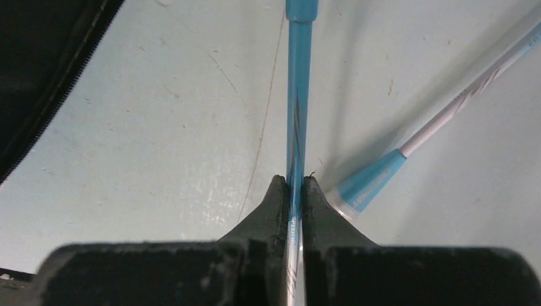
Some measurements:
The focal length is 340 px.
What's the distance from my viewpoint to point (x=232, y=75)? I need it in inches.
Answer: 7.6 inches.
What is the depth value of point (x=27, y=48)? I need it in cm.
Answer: 19.7 centimetres.
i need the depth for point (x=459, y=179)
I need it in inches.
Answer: 8.4 inches.
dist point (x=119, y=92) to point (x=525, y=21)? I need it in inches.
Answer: 9.1 inches.
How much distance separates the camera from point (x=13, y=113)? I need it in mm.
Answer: 219 millimetres.
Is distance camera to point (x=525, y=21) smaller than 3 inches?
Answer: No.
